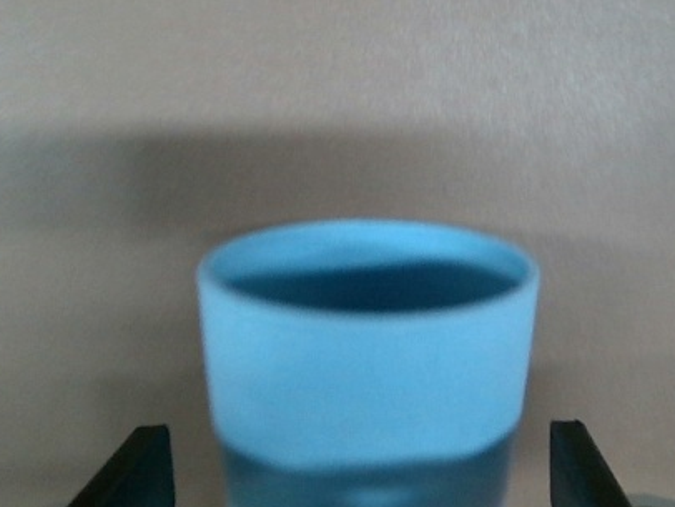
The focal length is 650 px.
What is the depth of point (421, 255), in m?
0.169
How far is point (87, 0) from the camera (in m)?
0.167
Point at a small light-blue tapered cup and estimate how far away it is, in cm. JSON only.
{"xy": [364, 341], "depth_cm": 12.4}
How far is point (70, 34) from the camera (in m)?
0.167
